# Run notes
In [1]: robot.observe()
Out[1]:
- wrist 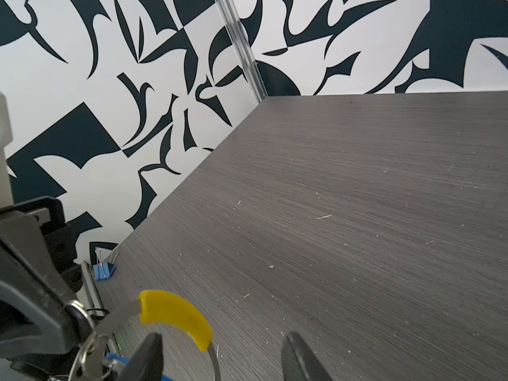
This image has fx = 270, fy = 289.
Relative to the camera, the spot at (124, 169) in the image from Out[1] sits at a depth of 686 millimeters.
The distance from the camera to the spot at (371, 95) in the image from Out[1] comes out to 645 millimeters.
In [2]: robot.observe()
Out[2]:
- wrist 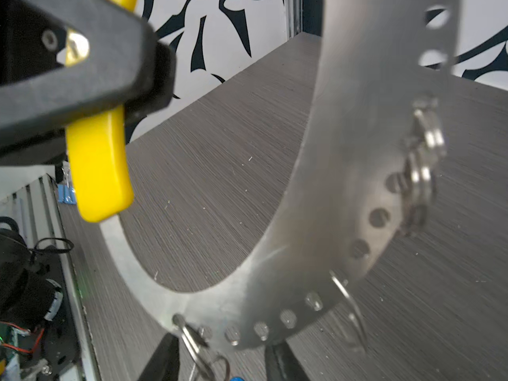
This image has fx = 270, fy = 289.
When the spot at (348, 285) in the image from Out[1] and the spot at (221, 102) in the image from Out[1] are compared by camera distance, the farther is the spot at (221, 102) in the image from Out[1].
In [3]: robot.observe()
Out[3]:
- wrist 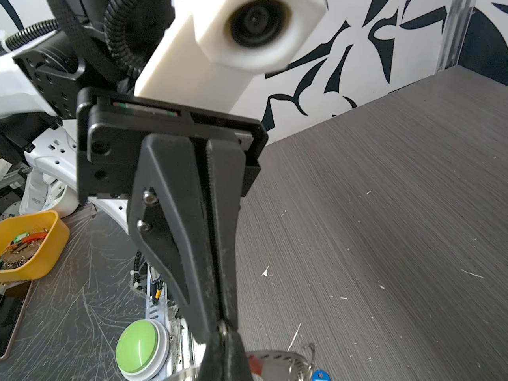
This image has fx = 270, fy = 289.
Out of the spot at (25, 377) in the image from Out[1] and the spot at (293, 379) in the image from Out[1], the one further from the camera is the spot at (25, 377) in the image from Out[1].
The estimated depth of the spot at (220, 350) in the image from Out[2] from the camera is 83 millimeters.
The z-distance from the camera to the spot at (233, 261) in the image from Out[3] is 109 millimeters.
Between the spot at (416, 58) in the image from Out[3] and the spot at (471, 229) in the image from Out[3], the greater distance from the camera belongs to the spot at (416, 58) in the image from Out[3].
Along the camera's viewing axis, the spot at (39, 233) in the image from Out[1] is 140 millimeters out.
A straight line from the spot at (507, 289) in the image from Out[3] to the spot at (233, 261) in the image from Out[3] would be 447 millimeters long.
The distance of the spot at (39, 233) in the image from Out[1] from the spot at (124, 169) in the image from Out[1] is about 598 millimeters.
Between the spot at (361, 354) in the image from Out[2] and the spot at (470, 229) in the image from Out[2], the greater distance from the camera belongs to the spot at (470, 229) in the image from Out[2].
